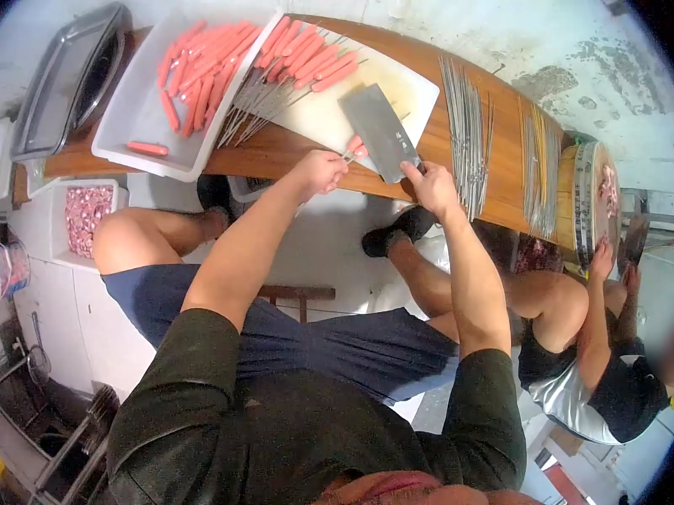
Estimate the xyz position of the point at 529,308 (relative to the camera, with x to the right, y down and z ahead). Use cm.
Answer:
(55.6, 15.2, 58.3)

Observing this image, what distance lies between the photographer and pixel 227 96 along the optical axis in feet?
1.16

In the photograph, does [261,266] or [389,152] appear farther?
[389,152]

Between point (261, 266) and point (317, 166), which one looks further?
point (317, 166)

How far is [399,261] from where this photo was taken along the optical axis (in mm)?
684

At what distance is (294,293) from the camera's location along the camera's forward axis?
0.80 meters

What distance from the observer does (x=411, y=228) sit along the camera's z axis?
741 millimetres

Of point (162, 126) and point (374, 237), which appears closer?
point (162, 126)

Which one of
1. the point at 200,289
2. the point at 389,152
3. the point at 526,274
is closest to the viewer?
the point at 200,289

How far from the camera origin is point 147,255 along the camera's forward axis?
0.30 meters

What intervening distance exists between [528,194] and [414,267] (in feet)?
1.30

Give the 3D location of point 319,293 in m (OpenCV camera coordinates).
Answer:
(-0.057, 0.130, 0.823)

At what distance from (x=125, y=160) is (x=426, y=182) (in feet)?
1.82

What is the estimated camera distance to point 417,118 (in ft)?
1.54

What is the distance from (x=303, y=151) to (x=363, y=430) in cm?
50.4

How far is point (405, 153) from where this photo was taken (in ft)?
1.47

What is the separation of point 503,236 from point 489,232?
0.06 meters

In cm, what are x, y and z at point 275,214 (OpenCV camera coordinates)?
(-8.8, -5.6, 36.7)

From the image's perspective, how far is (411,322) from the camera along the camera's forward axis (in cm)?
49.4

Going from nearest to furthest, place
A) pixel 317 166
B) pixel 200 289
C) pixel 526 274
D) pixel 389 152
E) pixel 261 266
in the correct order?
pixel 200 289 → pixel 261 266 → pixel 317 166 → pixel 389 152 → pixel 526 274

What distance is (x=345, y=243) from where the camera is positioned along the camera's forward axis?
0.82 metres

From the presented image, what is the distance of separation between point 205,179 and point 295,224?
32.1 cm

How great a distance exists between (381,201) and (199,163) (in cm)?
57.9
